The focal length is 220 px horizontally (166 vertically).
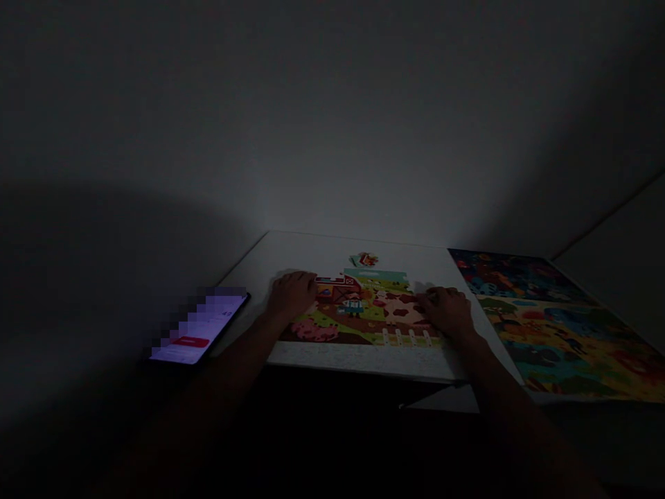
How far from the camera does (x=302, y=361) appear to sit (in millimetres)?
335

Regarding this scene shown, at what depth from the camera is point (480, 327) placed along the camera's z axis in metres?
0.393

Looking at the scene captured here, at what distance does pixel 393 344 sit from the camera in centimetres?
36.1

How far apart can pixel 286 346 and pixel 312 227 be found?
0.459m

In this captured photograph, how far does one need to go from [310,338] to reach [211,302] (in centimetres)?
18.9

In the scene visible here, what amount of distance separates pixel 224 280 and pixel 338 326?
0.944ft

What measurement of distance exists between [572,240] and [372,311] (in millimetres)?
664

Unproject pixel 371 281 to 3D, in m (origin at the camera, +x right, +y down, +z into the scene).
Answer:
(0.094, 0.102, 0.502)

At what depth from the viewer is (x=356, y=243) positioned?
658 millimetres

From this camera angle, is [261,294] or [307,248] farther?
[307,248]

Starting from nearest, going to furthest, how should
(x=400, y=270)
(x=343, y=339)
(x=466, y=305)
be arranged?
(x=343, y=339), (x=466, y=305), (x=400, y=270)

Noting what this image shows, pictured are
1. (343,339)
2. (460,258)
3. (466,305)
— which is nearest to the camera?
(343,339)

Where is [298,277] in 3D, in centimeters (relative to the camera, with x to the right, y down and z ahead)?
(-6.8, 7.5, 45.0)

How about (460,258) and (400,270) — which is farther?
(460,258)

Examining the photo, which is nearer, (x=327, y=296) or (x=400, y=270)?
(x=327, y=296)

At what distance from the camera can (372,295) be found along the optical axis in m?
0.462

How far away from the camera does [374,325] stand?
395 mm

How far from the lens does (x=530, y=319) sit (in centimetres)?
42.1

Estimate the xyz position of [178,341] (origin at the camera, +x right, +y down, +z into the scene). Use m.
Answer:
(-0.232, 0.186, 0.352)

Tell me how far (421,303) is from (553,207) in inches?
21.56

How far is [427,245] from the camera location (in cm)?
67.2

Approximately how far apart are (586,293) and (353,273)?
62.0 centimetres

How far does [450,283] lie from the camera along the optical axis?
20.02 inches
